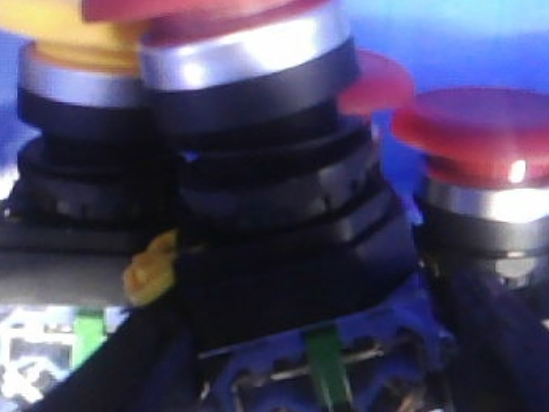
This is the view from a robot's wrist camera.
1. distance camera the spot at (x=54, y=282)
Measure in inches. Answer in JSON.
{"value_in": 4.8}
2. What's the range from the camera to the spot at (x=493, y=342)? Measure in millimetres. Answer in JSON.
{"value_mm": 91}
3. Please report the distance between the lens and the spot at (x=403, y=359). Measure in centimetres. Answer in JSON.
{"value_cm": 10.4}
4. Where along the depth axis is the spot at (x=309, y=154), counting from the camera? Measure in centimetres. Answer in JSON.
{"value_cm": 10.4}
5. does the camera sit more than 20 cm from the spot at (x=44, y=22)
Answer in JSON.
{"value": false}
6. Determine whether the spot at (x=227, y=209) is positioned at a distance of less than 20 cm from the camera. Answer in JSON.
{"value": true}
